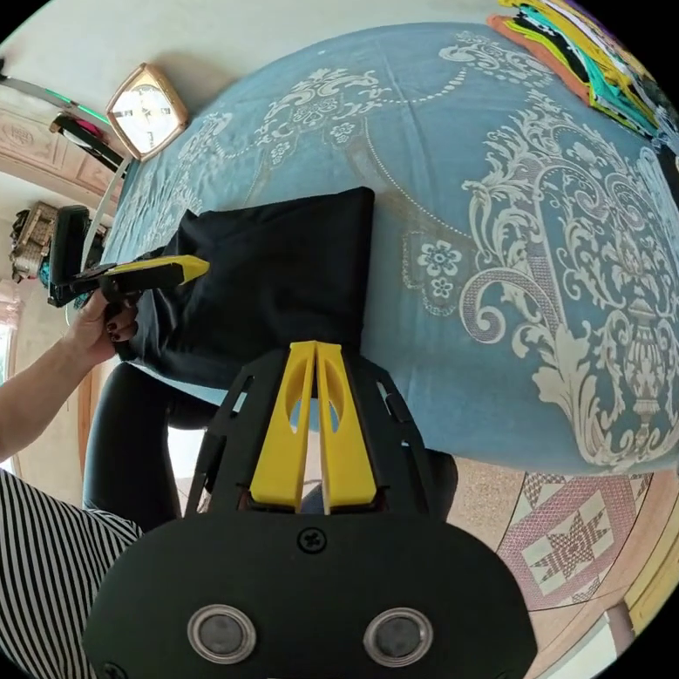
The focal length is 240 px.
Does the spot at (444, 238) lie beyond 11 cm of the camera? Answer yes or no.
Yes
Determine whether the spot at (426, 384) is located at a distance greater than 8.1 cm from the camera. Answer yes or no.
Yes
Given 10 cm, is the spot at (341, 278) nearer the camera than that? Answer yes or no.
No
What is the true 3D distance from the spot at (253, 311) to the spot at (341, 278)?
10.7 cm
